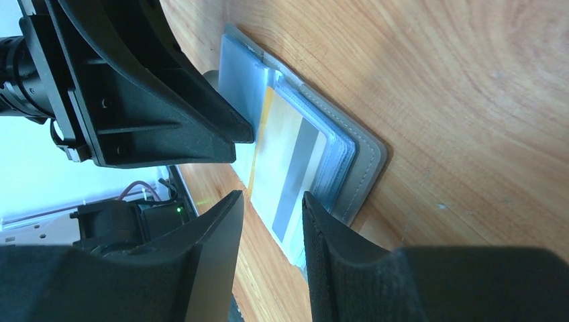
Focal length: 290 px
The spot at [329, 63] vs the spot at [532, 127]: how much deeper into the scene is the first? 5.9 cm
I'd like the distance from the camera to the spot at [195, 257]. 7.1 cm
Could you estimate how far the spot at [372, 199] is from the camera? 12.6 cm
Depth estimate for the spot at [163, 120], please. 17.1 cm
